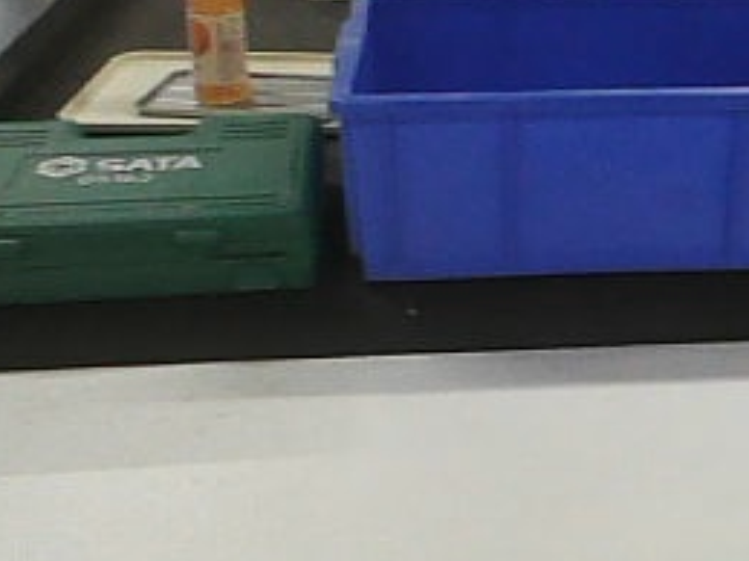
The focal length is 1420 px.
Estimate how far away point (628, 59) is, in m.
1.477
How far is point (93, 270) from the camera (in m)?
1.181
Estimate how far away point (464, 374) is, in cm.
117.8
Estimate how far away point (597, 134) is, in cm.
117.7
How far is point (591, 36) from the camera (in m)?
1.458
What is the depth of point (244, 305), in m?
1.200
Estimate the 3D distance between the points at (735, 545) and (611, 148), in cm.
37.4
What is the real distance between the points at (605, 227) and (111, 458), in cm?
44.1
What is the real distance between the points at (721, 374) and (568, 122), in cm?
24.2
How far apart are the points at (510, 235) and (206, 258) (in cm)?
25.3
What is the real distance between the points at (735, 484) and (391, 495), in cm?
24.8
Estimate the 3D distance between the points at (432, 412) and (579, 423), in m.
0.119
